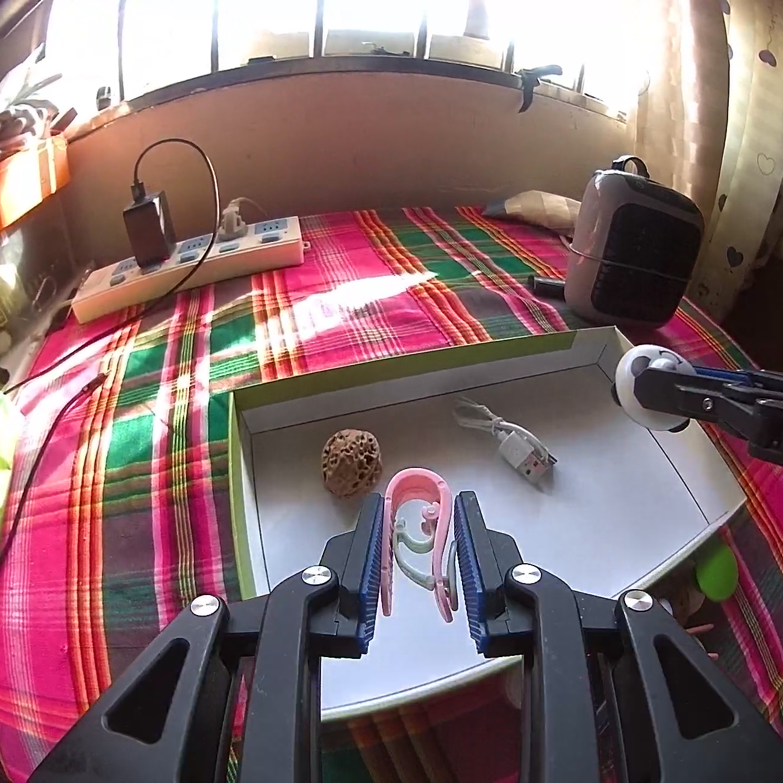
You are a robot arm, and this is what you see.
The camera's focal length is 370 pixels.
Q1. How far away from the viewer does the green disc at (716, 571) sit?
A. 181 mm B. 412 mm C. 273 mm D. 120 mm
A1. D. 120 mm

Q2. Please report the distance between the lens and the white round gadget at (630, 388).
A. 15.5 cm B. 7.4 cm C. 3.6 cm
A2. A. 15.5 cm

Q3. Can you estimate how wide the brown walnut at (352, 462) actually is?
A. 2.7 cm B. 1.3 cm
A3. A. 2.7 cm

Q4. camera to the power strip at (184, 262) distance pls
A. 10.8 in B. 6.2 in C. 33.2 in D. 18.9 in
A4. A. 10.8 in

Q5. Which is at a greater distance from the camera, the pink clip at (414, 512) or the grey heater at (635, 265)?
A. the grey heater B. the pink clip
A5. A. the grey heater

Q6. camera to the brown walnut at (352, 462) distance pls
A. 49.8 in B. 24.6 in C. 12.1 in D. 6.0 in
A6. D. 6.0 in

